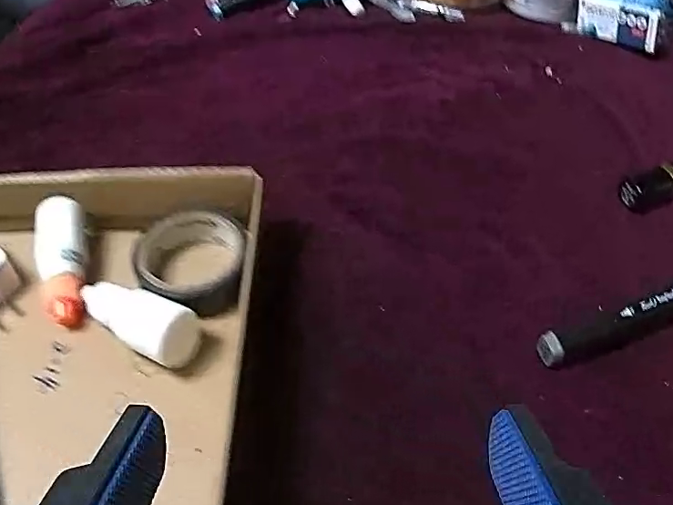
the white bottle at (146,324) distance from viewpoint - 8.7 inches
